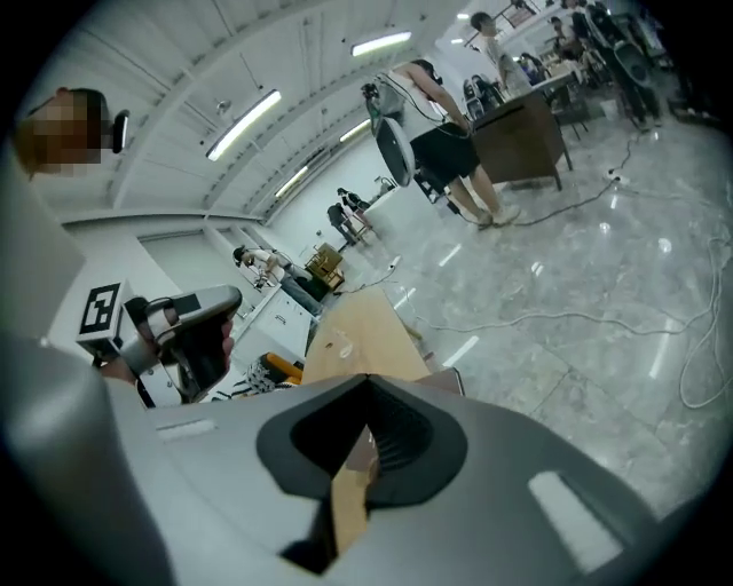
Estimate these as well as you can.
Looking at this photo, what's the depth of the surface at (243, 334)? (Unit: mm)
1213 millimeters.
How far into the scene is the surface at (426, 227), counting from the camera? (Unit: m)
1.986 meters.
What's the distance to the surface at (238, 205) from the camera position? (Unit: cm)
306.4 centimeters.
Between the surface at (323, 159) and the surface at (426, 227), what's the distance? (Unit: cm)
361.5 centimeters.
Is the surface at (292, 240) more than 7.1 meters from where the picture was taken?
Nope.
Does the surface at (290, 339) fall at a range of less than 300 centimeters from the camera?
Yep.
